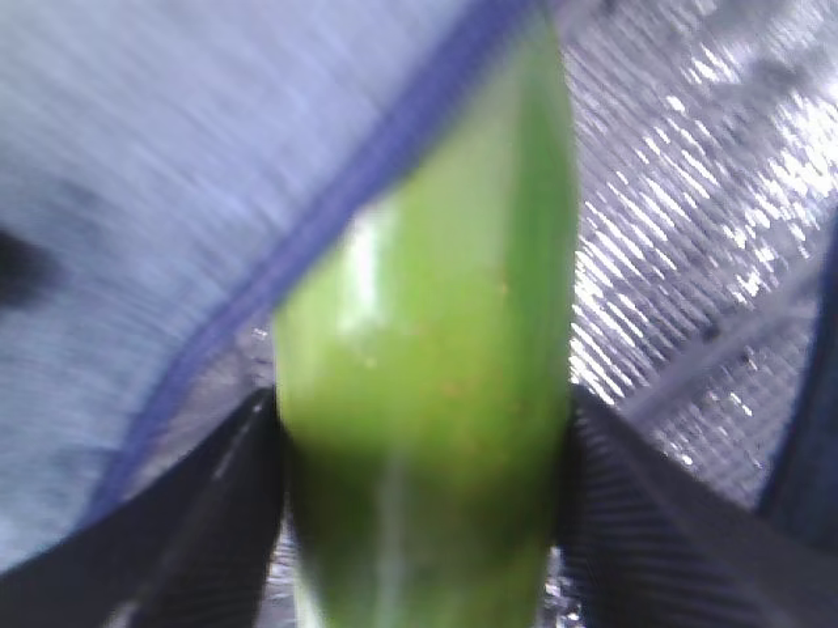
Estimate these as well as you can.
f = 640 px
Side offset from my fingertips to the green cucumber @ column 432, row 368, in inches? 0.1 inches to the right
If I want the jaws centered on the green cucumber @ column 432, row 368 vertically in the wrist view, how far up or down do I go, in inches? 0.9 inches up
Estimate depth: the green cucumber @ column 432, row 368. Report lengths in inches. About 3.8 inches
